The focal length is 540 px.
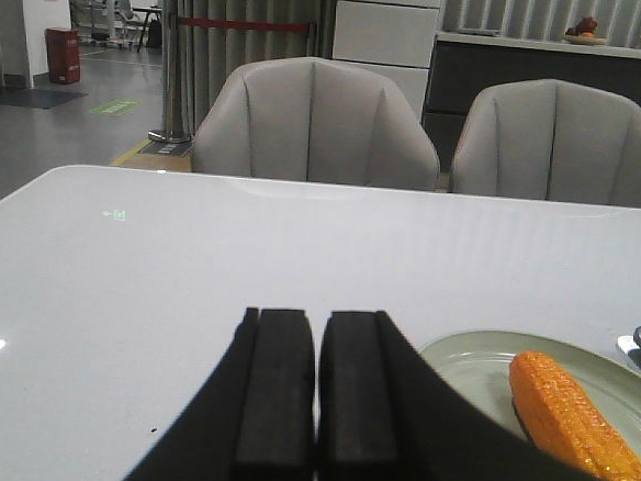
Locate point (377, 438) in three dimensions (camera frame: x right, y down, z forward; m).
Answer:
(0.008, 0.029, 0.081)

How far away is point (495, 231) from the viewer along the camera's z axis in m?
0.744

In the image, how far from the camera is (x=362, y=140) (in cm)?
111.6

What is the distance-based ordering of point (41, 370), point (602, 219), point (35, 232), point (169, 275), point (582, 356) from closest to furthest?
1. point (41, 370)
2. point (582, 356)
3. point (169, 275)
4. point (35, 232)
5. point (602, 219)

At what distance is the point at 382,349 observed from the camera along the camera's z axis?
10.1 centimetres

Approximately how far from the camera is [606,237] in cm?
75.7

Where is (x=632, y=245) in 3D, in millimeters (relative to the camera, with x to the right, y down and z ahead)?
(424, 6, 738)

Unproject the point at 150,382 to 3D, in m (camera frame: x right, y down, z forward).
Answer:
(-0.124, 0.103, 0.398)

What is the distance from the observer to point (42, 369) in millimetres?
402

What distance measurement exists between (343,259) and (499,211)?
329mm

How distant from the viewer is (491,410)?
1.273 feet

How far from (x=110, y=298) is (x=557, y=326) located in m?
0.420

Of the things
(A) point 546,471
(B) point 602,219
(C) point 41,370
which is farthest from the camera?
(B) point 602,219

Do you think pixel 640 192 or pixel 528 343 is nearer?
pixel 528 343

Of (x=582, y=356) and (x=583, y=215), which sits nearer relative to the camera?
(x=582, y=356)

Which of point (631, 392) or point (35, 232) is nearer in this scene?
point (631, 392)

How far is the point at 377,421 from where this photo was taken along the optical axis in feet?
0.276

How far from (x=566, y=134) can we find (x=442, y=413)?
48.13 inches

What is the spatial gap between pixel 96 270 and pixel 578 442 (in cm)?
44.6

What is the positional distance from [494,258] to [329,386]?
1.975 ft

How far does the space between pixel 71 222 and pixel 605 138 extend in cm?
103.9

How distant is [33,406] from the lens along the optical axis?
1.200 feet

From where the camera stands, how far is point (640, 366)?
429 mm
